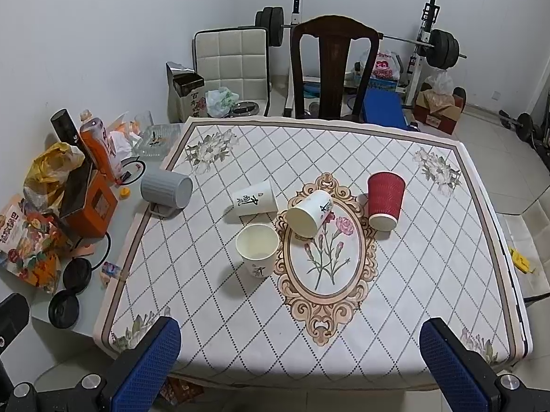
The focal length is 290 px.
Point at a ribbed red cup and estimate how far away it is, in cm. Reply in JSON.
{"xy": [385, 200], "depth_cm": 57.3}
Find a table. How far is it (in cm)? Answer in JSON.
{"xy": [395, 302], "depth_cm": 51.7}
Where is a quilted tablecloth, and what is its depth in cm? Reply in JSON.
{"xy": [419, 283], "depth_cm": 54.0}
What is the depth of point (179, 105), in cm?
113.9
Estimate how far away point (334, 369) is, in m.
0.447
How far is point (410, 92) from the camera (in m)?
2.046
